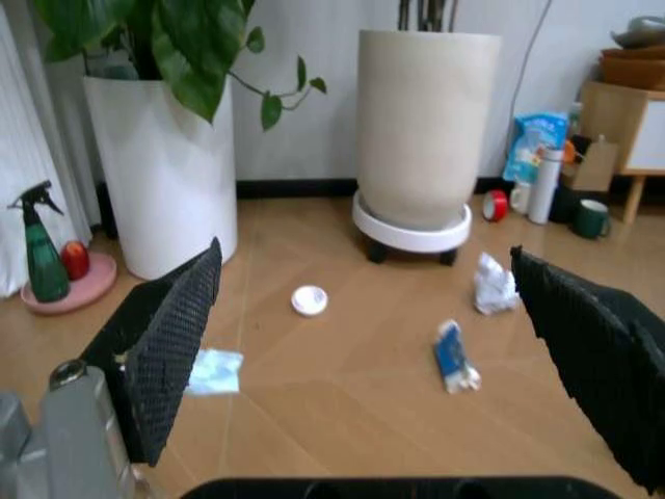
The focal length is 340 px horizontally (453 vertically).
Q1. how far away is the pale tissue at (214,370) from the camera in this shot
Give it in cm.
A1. 74.8

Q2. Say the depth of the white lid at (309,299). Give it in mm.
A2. 922

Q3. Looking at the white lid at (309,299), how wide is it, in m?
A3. 0.102

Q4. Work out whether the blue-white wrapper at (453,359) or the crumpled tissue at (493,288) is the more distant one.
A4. crumpled tissue

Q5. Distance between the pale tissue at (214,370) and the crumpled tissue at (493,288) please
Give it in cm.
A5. 72.9

